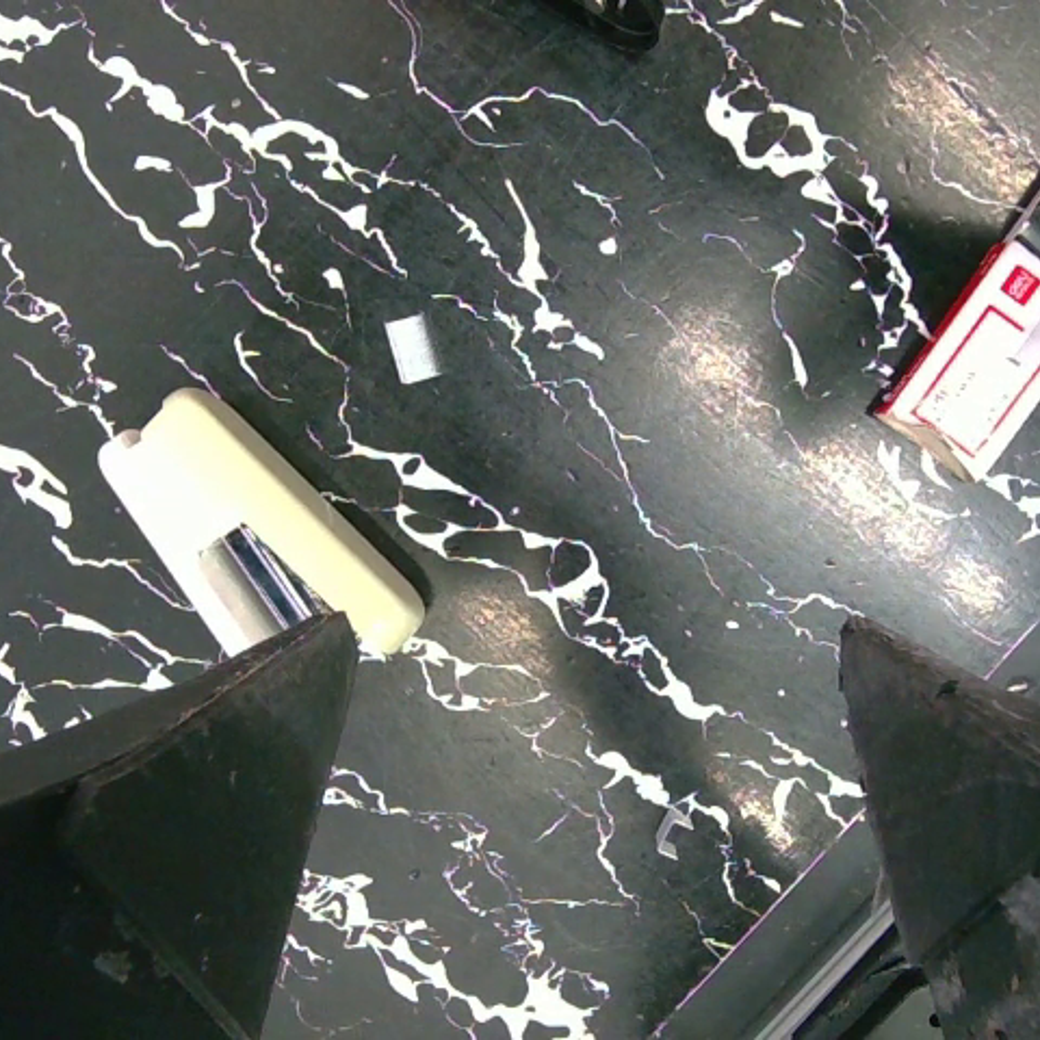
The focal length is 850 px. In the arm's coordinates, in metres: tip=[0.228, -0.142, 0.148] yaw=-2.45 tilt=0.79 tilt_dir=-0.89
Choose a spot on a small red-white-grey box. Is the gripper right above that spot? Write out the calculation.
Small red-white-grey box: pixel (1019, 323)
Going straight down, the gripper lands at: (588, 553)
Error right in the image ≈ 0.138 m
Error up in the image ≈ 0.077 m
Image right, in the arm's axes = (cos(yaw), sin(yaw)) = (cos(-2.45), sin(-2.45)) = (-0.770, -0.638)
Image up, in the arm's axes = (-sin(yaw), cos(yaw)) = (0.638, -0.770)
Move = error right × image right + error up × image up = 0.138 × (-0.770, -0.638) + 0.077 × (0.638, -0.770) = (-0.057, -0.147) m
Target = tip + move = (0.228, -0.142) + (-0.057, -0.147) = (0.171, -0.289) m
Length of the move = √((-0.057)² + (-0.147)²) = 0.158 m
Lined up (within 0.02 m)? 0.158 ≥ 0.02, so no
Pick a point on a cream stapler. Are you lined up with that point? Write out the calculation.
Cream stapler: pixel (248, 540)
Going straight down, the gripper lands at: (588, 553)
Error right in the image ≈ -0.106 m
Error up in the image ≈ 0.005 m
Image right, in the arm's axes = (cos(yaw), sin(yaw)) = (cos(-2.45), sin(-2.45)) = (-0.770, -0.638)
Image up, in the arm's axes = (-sin(yaw), cos(yaw)) = (0.638, -0.770)
Move = error right × image right + error up × image up = -0.106 × (-0.770, -0.638) + 0.005 × (0.638, -0.770) = (0.085, 0.064) m
Target = tip + move = (0.228, -0.142) + (0.085, 0.064) = (0.313, -0.078) m
Length of the move = √(0.085² + 0.064²) = 0.106 m
Lined up (within 0.02 m)? 0.106 ≥ 0.02, so no
